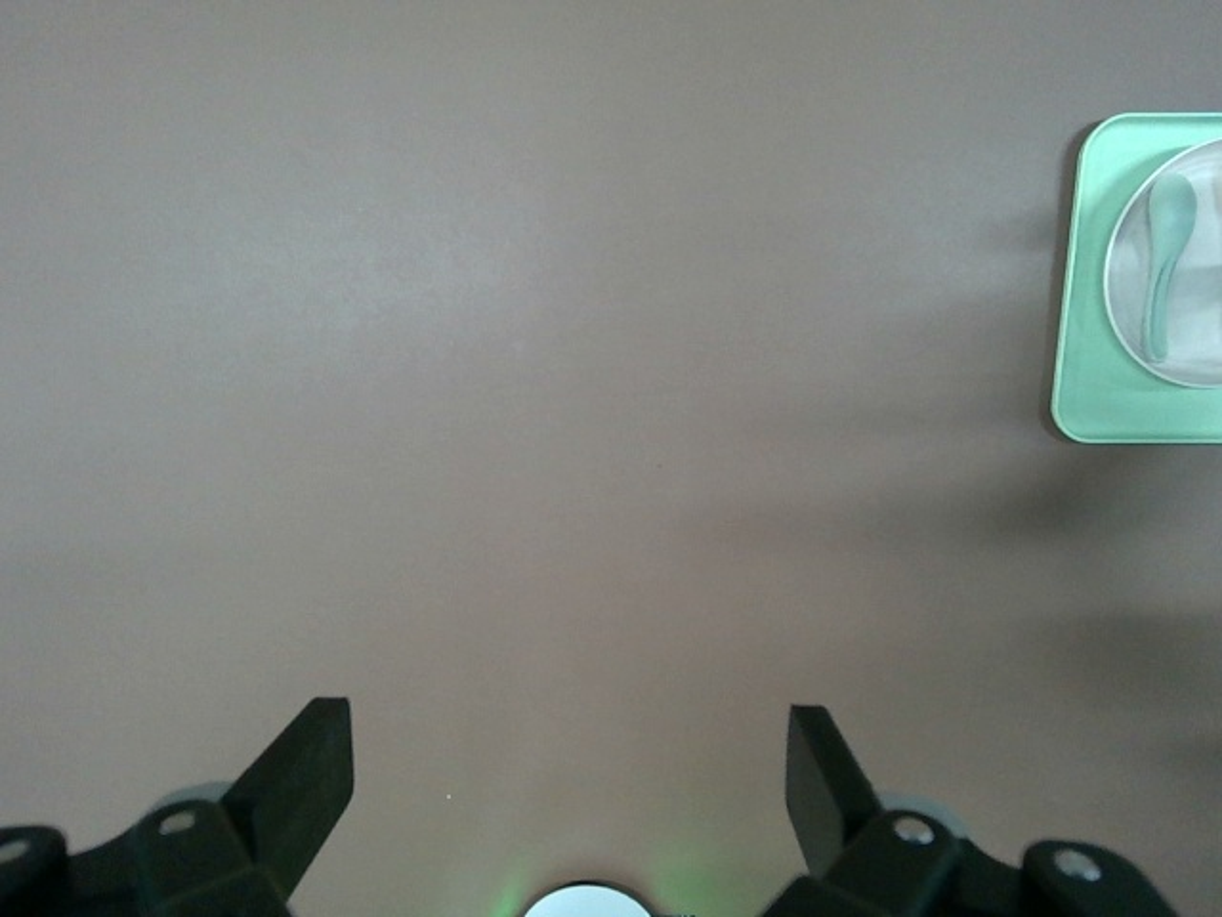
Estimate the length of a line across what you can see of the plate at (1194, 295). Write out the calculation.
Actual span: about 17.0 cm
Edges: (1163, 165), (1163, 377)
Span in pixels = 377 - 165 = 212 px
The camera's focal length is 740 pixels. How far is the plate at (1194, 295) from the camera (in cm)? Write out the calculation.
Depth = focal length * actual span / span in pixels = 740 * 17.0 / 212 = 59.3 cm
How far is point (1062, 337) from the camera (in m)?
0.62
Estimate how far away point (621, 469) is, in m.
0.65
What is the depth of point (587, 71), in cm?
58.9
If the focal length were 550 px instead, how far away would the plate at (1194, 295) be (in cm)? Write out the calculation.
Depth = focal length * actual span / span in pixels = 550 * 17.0 / 212 = 44.1 cm
